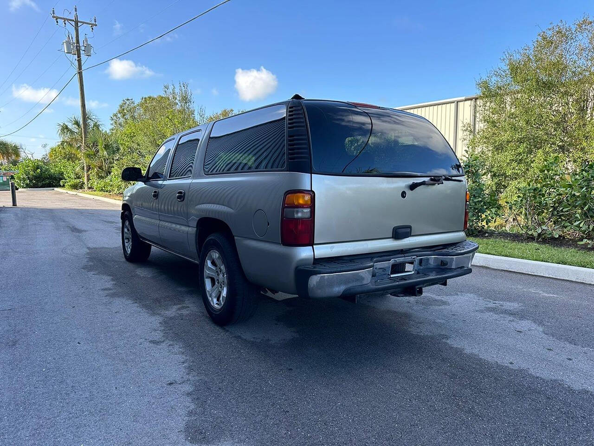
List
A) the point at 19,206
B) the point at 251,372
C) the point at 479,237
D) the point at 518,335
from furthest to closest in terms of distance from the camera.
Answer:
the point at 19,206
the point at 479,237
the point at 518,335
the point at 251,372

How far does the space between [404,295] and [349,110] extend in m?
1.60

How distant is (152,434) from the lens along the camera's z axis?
237cm

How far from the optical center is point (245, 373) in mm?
3086

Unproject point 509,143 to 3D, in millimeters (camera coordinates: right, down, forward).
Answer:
(6678, -2489, 13391)

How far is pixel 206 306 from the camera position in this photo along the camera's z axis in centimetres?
412

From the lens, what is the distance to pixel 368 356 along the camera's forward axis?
338 cm

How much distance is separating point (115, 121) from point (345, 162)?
6188 cm

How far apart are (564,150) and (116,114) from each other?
188 ft

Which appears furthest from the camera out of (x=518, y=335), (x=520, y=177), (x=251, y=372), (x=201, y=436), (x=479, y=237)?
(x=520, y=177)

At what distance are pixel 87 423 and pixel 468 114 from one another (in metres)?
17.4

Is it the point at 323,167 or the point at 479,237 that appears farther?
the point at 479,237

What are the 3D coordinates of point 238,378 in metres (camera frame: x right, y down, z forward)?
(-0.41, 1.10, 3.00)

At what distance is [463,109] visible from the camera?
55.9ft

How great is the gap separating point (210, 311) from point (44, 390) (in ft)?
4.93

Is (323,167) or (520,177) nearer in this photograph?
(323,167)

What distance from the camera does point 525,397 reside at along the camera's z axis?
9.04 ft

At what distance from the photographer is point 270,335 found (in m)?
3.80

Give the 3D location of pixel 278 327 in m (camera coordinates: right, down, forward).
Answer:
(-0.17, 0.98, 3.99)

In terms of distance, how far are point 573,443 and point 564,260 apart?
4.52 metres

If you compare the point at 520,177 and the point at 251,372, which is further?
the point at 520,177

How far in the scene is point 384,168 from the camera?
3.45m

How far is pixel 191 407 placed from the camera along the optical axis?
2635 mm
